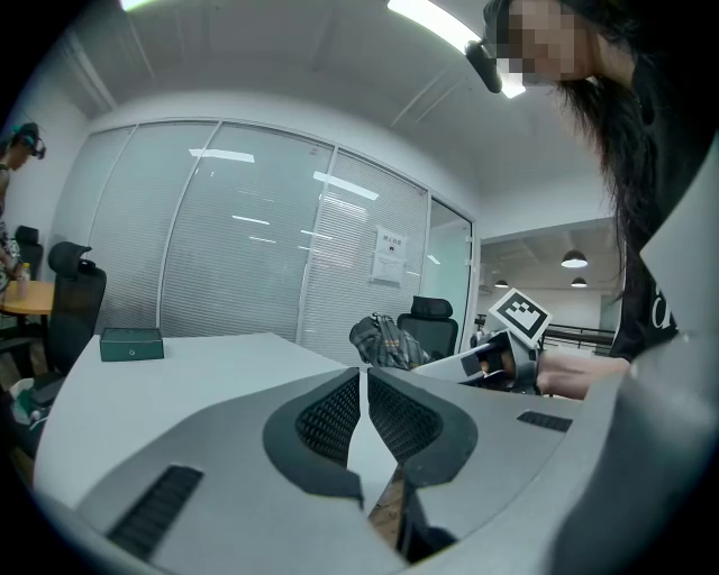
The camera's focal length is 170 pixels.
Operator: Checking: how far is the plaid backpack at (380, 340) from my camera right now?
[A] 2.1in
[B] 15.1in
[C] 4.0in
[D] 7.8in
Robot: [D]
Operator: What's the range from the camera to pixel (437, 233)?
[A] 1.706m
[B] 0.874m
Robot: [A]
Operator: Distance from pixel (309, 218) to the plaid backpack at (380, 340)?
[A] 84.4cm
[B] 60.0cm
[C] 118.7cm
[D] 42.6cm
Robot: [C]
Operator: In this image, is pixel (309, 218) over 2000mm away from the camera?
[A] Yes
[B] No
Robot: [B]
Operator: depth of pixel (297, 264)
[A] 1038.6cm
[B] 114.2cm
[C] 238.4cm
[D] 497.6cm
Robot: [B]
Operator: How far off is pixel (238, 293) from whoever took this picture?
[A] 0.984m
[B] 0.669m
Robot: [A]
